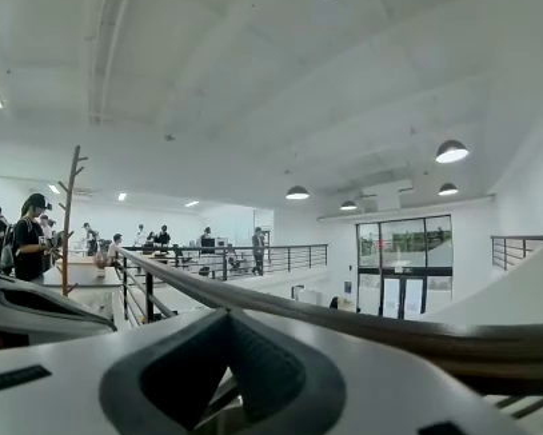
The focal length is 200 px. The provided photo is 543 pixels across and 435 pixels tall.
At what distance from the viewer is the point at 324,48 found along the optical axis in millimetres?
2308

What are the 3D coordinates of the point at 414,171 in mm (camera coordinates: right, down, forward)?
(3709, -1141, 4761)

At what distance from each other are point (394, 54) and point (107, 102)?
455.3cm

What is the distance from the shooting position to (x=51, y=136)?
2.317m

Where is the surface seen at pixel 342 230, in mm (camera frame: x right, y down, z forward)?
(2305, 411, 6558)

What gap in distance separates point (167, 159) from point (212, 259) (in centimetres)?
256.5

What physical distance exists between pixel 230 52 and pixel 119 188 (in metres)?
3.394

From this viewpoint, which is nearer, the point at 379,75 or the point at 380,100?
the point at 379,75

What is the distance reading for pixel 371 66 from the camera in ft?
8.080

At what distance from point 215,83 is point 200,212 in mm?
3112

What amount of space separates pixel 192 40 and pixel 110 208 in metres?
4.013

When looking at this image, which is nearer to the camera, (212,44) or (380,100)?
(212,44)

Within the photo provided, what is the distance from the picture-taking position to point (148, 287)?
1.087m

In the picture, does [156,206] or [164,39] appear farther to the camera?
[156,206]

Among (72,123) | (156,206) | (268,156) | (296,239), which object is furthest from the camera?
(296,239)

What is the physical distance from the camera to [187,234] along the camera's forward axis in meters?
4.678

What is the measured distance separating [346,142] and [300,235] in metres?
2.922

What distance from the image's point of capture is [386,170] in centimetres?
484.1

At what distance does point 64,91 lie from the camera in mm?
1828

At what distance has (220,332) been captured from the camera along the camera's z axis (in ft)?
0.301

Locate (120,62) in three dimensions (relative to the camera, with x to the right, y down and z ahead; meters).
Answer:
(-2.014, -2.228, 1.885)

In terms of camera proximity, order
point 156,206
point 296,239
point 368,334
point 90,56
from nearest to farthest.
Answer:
point 368,334, point 90,56, point 156,206, point 296,239

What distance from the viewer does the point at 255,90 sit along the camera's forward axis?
3.003 metres
